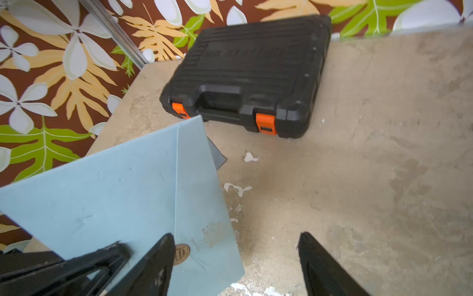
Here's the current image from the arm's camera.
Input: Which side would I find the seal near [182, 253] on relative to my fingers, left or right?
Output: left
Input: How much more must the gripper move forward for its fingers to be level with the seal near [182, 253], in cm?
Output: 3.0
